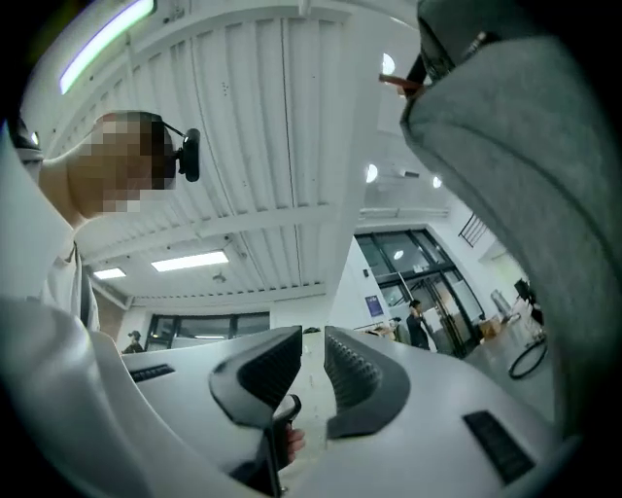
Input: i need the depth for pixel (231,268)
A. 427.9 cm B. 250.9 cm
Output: B
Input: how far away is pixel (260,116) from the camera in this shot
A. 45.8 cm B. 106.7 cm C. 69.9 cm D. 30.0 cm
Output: B
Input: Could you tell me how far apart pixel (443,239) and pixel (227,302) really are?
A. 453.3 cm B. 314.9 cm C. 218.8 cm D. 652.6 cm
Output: D
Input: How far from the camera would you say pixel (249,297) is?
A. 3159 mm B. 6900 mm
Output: A
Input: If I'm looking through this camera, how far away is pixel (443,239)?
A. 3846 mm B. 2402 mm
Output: A
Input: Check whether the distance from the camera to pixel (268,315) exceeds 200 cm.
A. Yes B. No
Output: A
